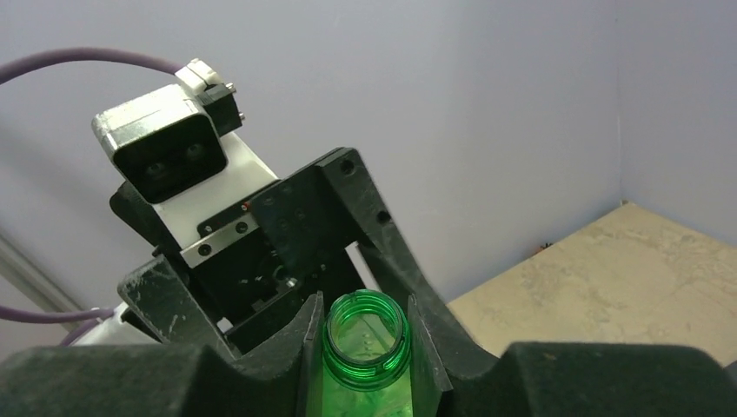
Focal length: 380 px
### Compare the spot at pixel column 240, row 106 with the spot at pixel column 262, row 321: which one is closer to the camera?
The spot at pixel column 262, row 321

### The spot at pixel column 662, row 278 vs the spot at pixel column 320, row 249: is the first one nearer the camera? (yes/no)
No

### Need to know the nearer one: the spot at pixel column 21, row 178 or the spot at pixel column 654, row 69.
The spot at pixel column 21, row 178

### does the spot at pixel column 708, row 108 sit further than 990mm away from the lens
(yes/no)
No

